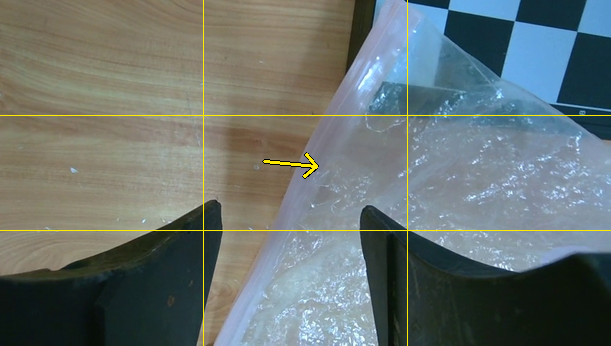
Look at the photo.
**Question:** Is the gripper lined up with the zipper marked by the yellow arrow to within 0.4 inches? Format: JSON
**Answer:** {"result": false}

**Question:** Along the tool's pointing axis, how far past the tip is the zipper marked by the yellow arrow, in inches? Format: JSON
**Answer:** {"result_in": 1.5}

